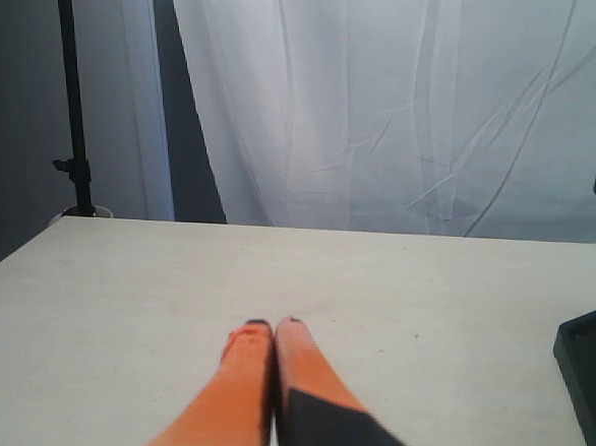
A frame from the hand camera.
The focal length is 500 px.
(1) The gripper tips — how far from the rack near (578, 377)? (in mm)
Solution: 392 mm
